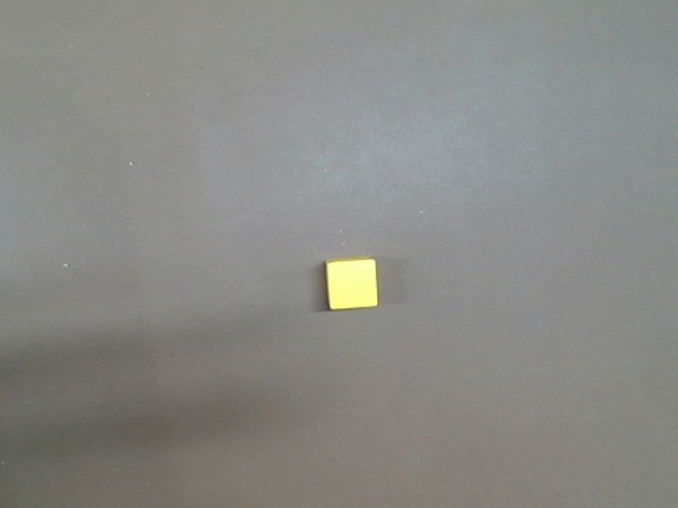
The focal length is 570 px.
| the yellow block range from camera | 24 inches |
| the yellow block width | 2 inches |
